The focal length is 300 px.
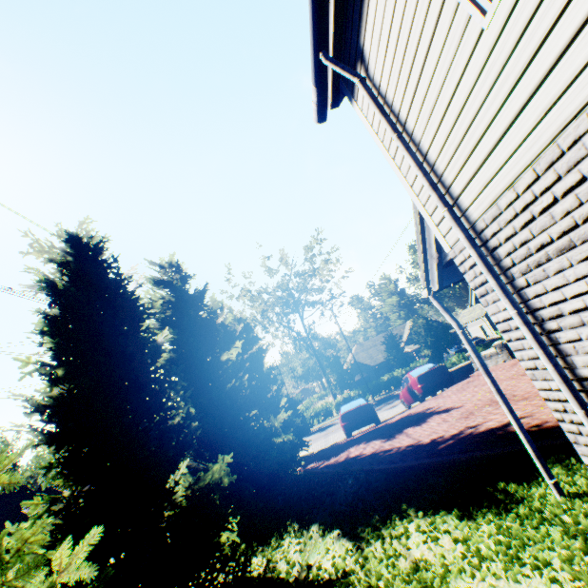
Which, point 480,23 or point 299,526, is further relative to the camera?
point 299,526

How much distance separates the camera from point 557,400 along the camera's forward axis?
10.4 feet

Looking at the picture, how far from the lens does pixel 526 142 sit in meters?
2.33

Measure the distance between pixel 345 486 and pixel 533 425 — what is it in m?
4.35

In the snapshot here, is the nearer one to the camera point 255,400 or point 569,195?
point 569,195

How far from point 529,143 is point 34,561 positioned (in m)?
4.23

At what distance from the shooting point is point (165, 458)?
5907mm

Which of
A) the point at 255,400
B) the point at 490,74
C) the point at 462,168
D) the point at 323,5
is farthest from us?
the point at 255,400

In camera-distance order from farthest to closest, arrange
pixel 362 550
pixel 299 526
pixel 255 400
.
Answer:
pixel 255 400
pixel 299 526
pixel 362 550

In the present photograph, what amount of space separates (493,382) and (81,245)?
29.1 feet

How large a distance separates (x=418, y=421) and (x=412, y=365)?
29910 millimetres

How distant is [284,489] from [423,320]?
20528 millimetres

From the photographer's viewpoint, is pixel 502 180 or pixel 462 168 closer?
pixel 502 180

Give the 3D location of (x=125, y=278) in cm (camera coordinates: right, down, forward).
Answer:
(-395, -36, 716)

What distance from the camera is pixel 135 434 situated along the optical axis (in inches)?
273

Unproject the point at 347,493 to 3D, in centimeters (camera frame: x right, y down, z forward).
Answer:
(127, 472, 721)

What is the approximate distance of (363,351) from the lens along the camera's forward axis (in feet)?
171

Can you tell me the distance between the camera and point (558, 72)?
6.33ft

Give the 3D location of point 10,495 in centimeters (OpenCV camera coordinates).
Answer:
(-4856, 3456, 5300)

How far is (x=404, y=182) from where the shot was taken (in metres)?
4.23

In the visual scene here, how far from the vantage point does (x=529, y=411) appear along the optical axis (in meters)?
7.07

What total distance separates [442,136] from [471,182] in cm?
58

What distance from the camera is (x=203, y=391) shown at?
469 inches
